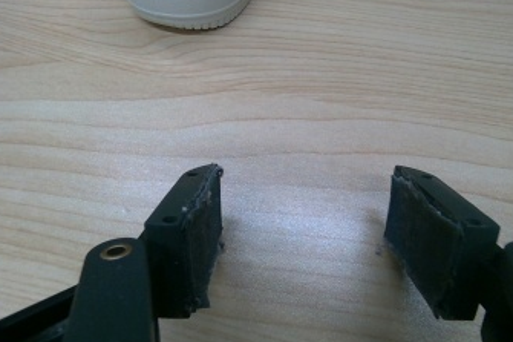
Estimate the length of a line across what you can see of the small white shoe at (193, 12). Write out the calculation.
Real size ≈ 4.8 cm
Endpoints: (137, 12), (241, 12)
Size in pixels = 241 - 137 = 104 px
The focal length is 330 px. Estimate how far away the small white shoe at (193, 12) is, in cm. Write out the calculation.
Distance = focal length · real size / size in pixels = 330 · 4.8 / 104 = 15.2 cm
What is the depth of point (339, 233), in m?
0.110
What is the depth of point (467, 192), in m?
0.118
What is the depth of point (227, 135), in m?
0.128
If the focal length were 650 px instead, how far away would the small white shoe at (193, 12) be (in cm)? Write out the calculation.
Distance = focal length · real size / size in pixels = 650 · 4.8 / 104 = 30.0 cm
